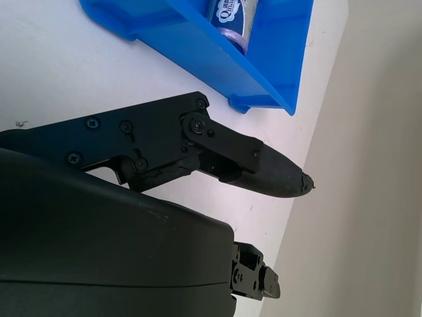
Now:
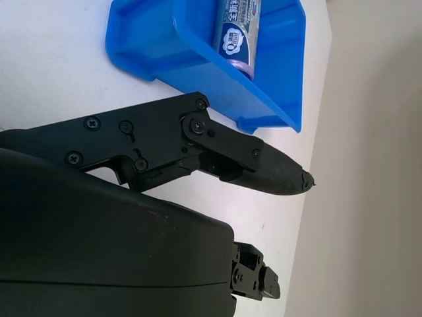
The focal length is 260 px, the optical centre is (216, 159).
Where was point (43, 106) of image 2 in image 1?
[8, 83]
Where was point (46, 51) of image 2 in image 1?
[10, 26]
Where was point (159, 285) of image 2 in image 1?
on the gripper
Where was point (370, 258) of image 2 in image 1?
[339, 242]
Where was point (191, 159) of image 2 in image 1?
on the gripper
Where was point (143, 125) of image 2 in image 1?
on the gripper
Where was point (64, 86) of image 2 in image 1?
[32, 64]
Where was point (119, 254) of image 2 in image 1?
on the gripper
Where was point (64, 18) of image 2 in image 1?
out of view
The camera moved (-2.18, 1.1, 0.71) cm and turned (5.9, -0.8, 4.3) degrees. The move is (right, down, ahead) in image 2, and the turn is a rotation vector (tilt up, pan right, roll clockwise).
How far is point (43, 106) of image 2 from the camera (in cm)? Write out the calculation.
Same point in image 1: (8, 83)
Lens distortion: small
Without the rotation = (8, 83) rotated by (-5.9, 0.8, -4.3) degrees = (14, 127)
Shift in x = 14 - 43 = -29 px
Pixels from centre = 14 - 216 = -202 px
Depth = (focal length × move right - pixels from centre × move ahead) / shift = (260 × (-2.18) - (-202) × 0.71) / (-29) = (-566.8 - (-143.42)) / (-29) = -423.38 / (-29) = 14.6 cm
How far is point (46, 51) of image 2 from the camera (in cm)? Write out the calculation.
Same point in image 1: (10, 26)
Lens distortion: small
Without the rotation = (10, 26) rotated by (-5.9, 0.8, -4.3) degrees = (16, 74)
Shift in x = 16 - 46 = -30 px
Pixels from centre = 16 - 216 = -200 px
Depth = (focal length × move right - pixels from centre × move ahead) / shift = (260 × (-2.18) - (-200) × 0.71) / (-30) = (-566.8 - (-142)) / (-30) = -424.8 / (-30) = 14.2 cm
